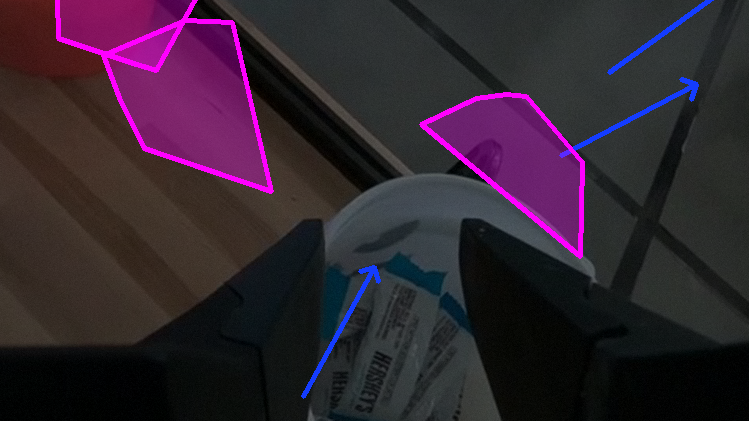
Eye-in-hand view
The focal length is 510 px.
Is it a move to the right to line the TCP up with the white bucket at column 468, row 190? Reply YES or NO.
YES
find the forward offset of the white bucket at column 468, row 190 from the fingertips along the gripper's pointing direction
~4.6 inches
